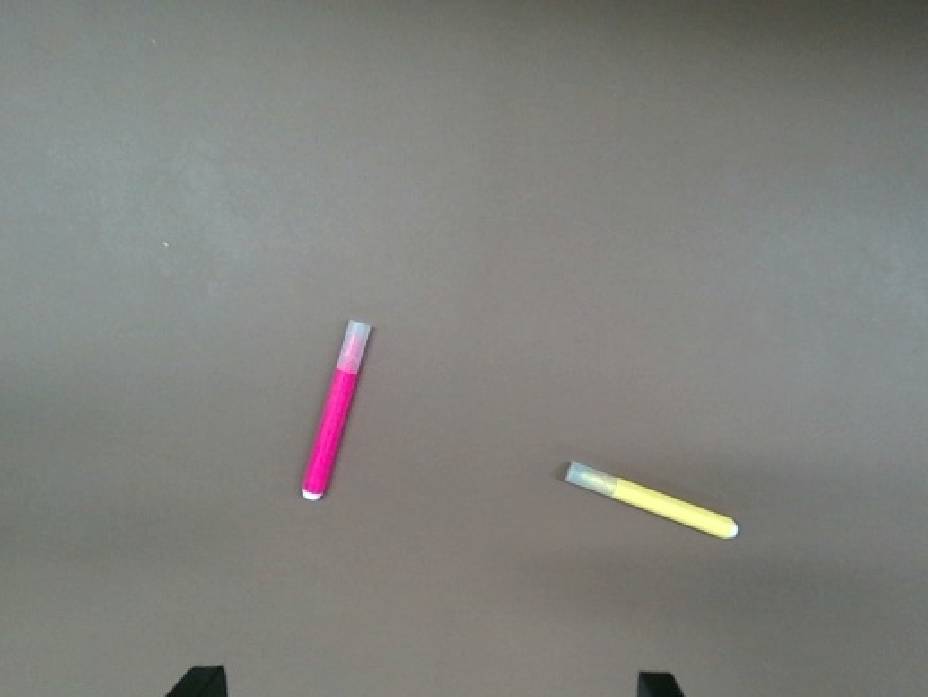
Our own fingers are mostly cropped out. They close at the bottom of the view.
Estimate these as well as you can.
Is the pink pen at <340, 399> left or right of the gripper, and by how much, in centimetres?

Maybe 8.9 centimetres to the left.

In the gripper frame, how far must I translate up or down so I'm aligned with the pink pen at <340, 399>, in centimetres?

In the gripper's own frame, the vertical correction needed to align with the pink pen at <340, 399> is 4.5 centimetres up.

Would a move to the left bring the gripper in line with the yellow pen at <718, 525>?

no

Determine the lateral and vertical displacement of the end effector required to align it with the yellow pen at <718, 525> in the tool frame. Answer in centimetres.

Move the gripper 18.5 centimetres to the right and 4.7 centimetres down.

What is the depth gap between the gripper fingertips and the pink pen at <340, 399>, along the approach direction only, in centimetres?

I'd say 33.7 centimetres.

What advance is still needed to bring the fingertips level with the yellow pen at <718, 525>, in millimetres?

Approx. 339 millimetres.

